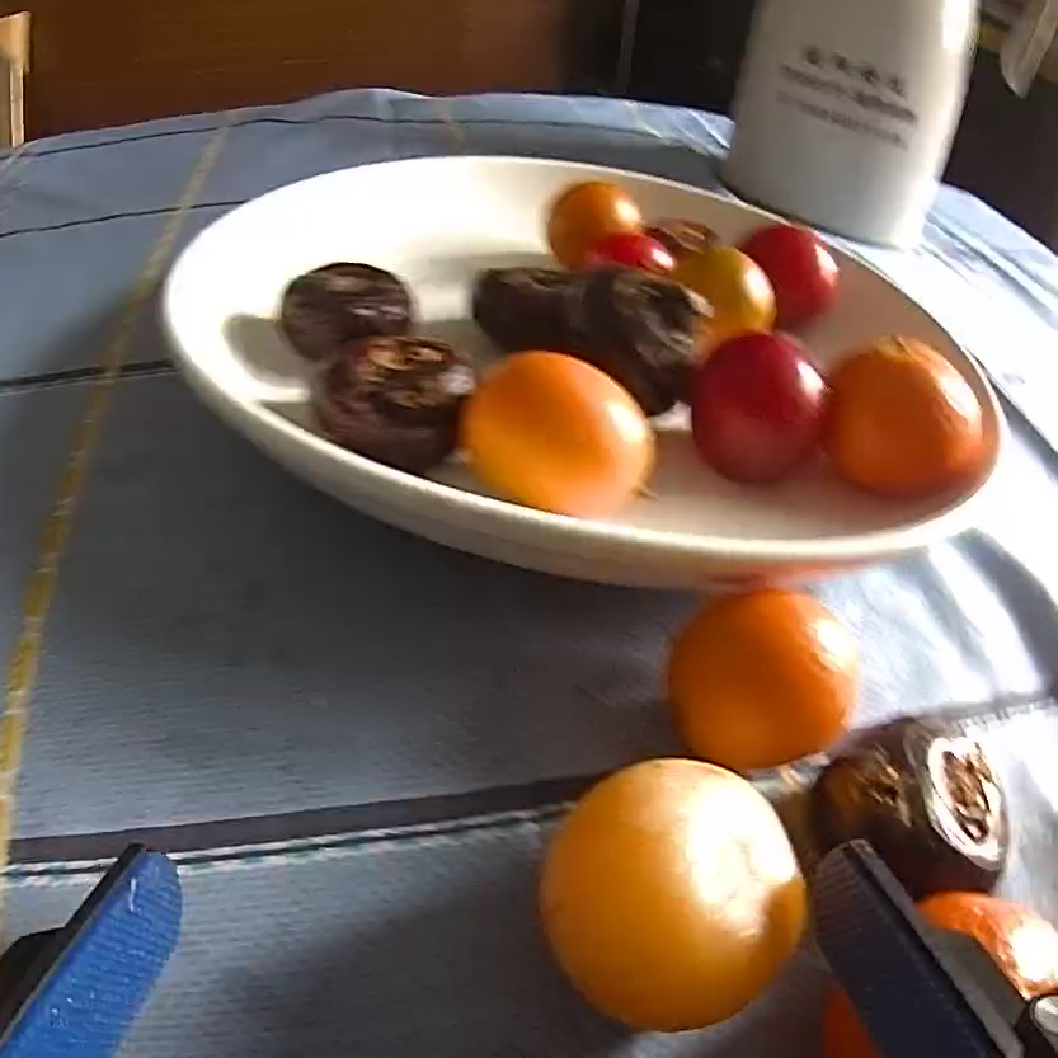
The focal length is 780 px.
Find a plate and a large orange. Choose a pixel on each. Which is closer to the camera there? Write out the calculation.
Plate: at (440, 220), depth ≈ 28.3 cm
Large orange: at (763, 673), depth ≈ 13.0 cm
Comparison: 13.0 < 28.3
Closer: large orange
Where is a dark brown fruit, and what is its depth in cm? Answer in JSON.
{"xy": [333, 306], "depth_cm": 19.8}
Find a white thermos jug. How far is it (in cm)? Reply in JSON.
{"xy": [856, 65], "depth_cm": 31.9}
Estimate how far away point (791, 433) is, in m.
0.179
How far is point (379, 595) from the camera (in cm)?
17.3
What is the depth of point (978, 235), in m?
0.450
